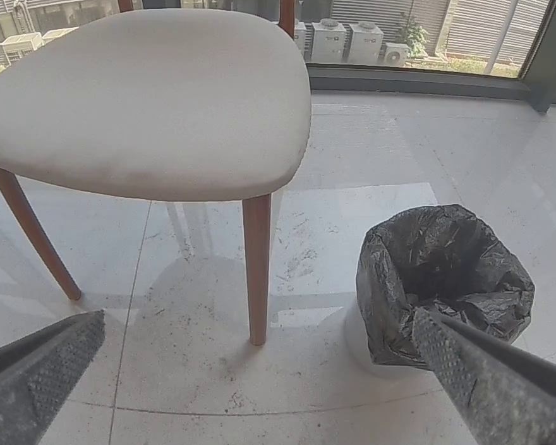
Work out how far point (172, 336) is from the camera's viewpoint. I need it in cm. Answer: About 57.7 centimetres
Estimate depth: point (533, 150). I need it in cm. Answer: About 96.9 centimetres
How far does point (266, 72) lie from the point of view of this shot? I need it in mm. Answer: About 314 millimetres
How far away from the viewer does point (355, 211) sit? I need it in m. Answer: About 0.776 metres
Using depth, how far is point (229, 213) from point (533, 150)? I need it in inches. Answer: About 41.2 inches
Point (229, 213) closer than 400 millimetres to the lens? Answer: No
